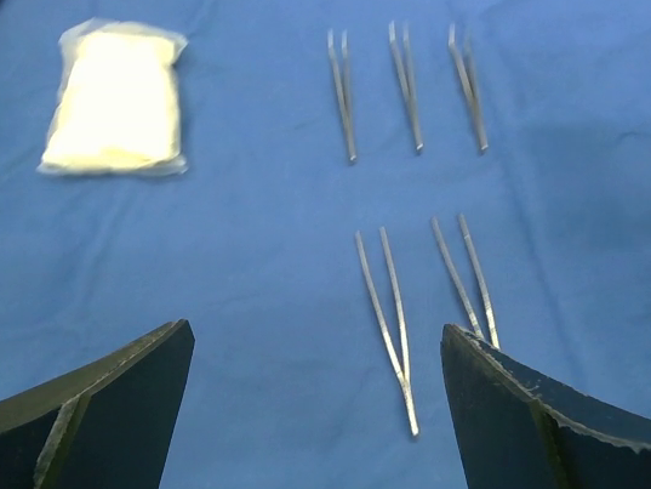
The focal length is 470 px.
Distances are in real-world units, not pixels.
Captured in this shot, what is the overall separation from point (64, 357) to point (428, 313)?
0.218 m

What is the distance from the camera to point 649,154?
35.6 cm

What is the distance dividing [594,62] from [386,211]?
0.775 feet

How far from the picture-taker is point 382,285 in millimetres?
302

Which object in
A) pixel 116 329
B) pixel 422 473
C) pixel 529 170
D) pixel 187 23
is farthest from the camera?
pixel 187 23

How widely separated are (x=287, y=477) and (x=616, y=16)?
462 mm

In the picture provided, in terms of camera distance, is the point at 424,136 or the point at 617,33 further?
the point at 617,33

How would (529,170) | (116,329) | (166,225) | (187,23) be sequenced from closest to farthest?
(116,329), (166,225), (529,170), (187,23)

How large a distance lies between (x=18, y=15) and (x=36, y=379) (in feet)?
0.928

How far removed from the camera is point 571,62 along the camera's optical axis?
38.9 centimetres

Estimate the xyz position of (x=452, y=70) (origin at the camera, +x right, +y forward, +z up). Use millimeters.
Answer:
(102, 378, 139)

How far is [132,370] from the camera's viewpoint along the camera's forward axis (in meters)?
0.106

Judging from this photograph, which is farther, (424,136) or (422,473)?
(424,136)

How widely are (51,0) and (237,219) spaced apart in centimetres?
24.5

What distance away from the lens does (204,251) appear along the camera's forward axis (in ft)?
1.000

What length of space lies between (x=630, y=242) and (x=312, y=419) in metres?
0.253

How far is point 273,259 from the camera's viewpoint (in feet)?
1.001

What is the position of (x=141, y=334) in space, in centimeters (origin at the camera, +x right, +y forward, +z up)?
(-10.9, 28.2, -5.3)

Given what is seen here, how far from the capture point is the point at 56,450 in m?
0.077

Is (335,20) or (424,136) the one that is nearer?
(424,136)

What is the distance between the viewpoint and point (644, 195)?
341 mm

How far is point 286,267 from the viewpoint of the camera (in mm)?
304

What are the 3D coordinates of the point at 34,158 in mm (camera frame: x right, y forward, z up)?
(-196, 324, 58)
